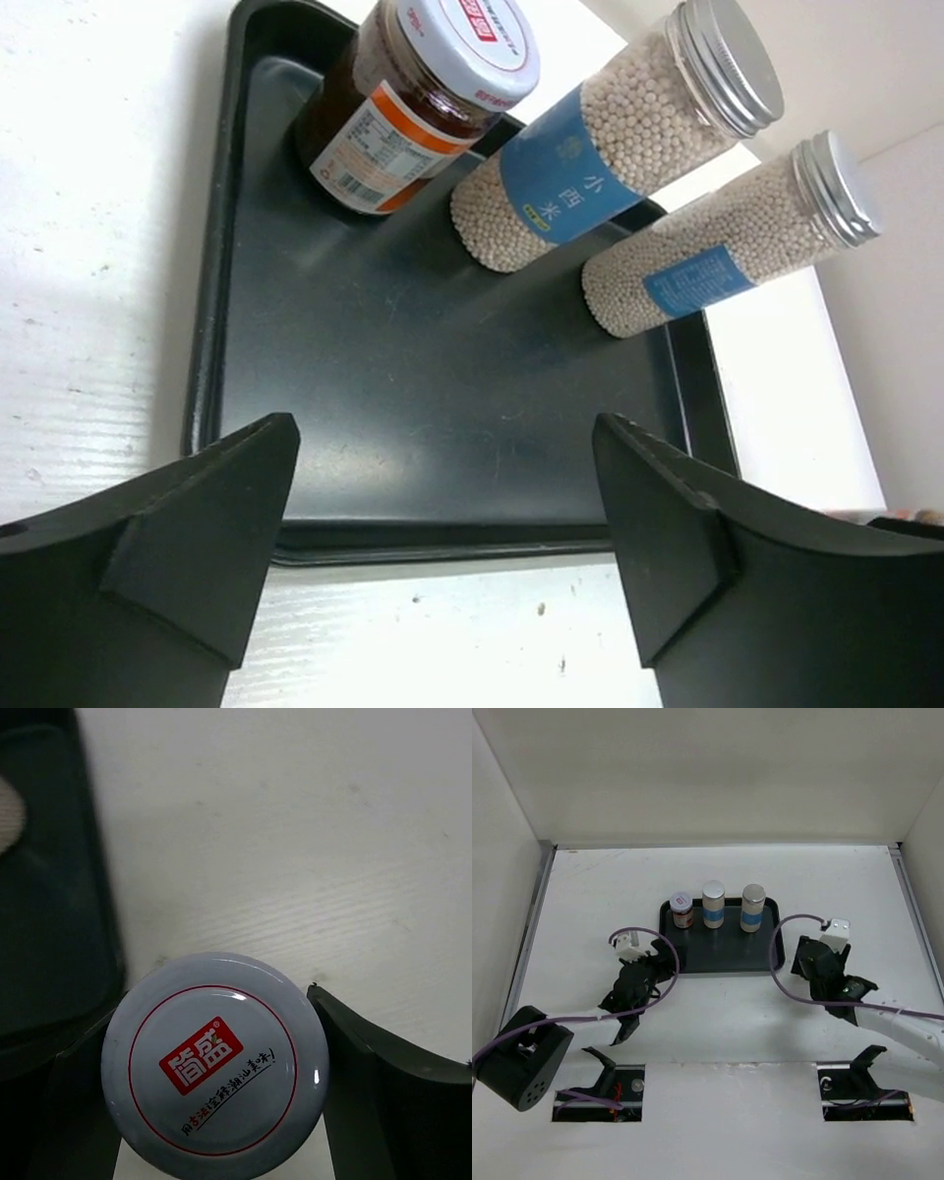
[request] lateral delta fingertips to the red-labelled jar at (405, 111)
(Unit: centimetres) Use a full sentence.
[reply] The TCP must translate sideways to align with the red-labelled jar at (405, 111), by 1.5 centimetres left.
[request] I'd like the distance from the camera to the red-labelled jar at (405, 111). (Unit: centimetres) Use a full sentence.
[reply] In camera coordinates, the red-labelled jar at (405, 111) has a depth of 20.6 centimetres.
